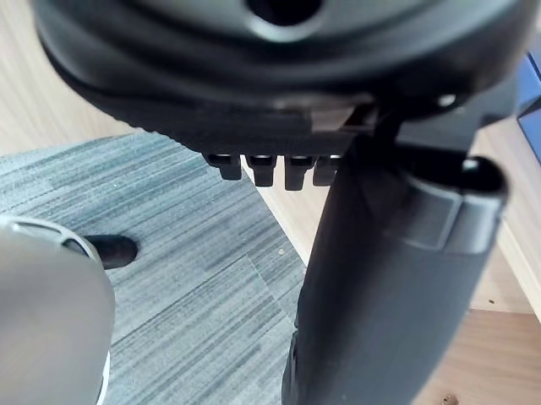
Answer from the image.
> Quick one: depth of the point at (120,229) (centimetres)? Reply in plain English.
Along the camera's viewing axis, the point at (120,229) is 52.1 cm out.
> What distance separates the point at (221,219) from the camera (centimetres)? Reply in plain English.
Relative to the camera, the point at (221,219) sits at a depth of 60.0 cm.
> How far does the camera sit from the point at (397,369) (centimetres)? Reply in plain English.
The camera sees the point at (397,369) at a depth of 4.9 cm.
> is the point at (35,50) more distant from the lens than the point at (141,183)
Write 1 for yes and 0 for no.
0
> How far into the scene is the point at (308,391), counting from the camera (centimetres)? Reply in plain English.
The distance from the camera to the point at (308,391) comes out to 6.6 cm.
